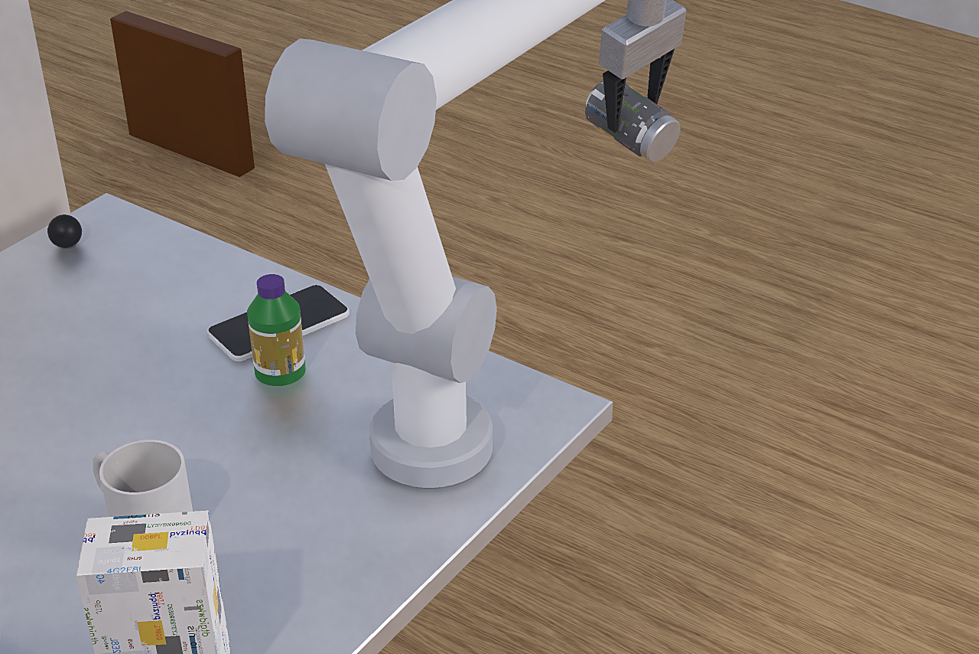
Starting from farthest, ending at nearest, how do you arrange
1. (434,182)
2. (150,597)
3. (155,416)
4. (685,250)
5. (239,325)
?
(434,182) → (685,250) → (239,325) → (155,416) → (150,597)

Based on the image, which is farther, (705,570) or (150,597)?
(705,570)

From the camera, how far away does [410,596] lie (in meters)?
1.395

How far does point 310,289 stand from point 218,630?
62.0 centimetres

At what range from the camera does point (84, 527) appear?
58.08 inches

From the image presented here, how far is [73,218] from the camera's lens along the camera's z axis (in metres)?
1.888

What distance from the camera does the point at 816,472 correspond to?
114.05 inches

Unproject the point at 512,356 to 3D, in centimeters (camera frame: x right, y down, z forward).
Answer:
(4.9, 6.4, 321.4)

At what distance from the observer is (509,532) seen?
108.80 inches

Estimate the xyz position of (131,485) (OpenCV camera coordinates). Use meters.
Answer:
(-0.355, 0.156, 1.462)

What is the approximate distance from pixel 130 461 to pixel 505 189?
2438 millimetres

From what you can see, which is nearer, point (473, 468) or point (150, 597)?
point (150, 597)

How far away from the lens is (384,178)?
3.958 feet

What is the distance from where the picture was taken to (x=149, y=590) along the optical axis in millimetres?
1200

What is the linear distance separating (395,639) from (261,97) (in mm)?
2130

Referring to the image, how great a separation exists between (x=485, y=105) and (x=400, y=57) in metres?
2.982

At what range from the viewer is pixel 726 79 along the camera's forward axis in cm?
431.6
